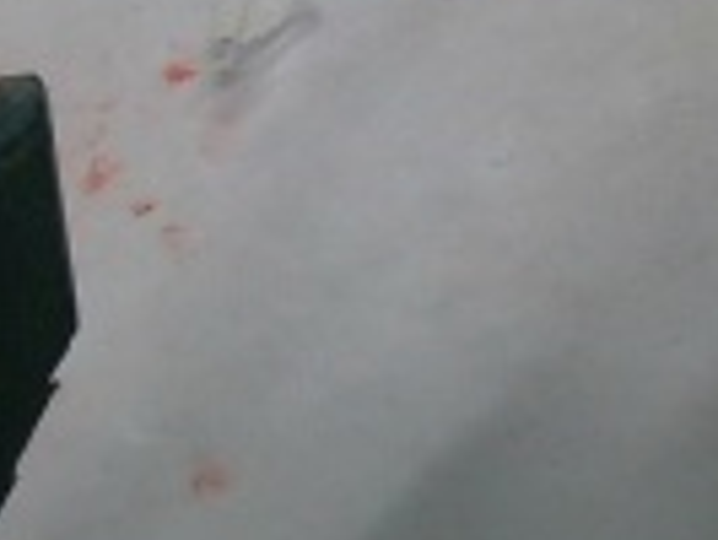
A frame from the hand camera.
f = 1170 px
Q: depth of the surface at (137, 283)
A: About 14.6 centimetres.
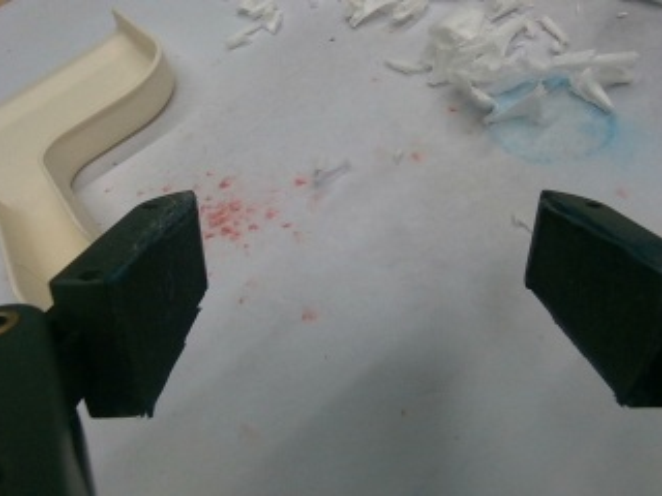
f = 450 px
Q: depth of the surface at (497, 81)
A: About 17.5 centimetres.
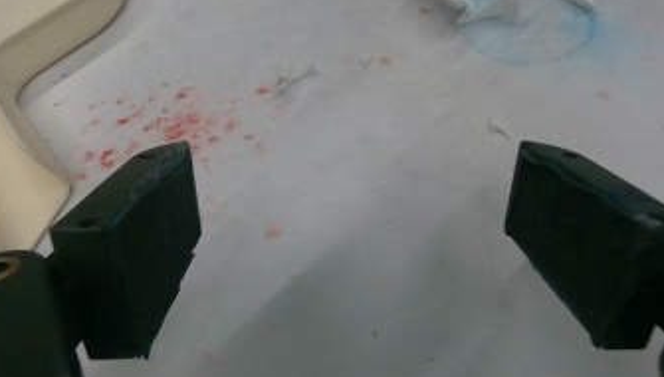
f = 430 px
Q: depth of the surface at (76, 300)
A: About 6.9 centimetres.
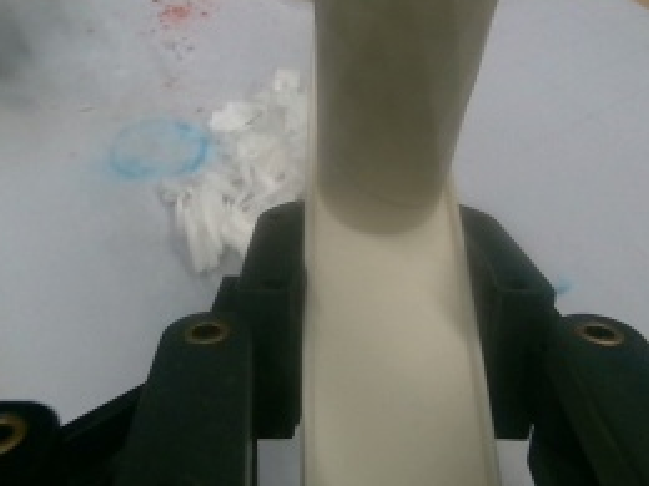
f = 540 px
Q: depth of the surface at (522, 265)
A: About 8.7 centimetres.
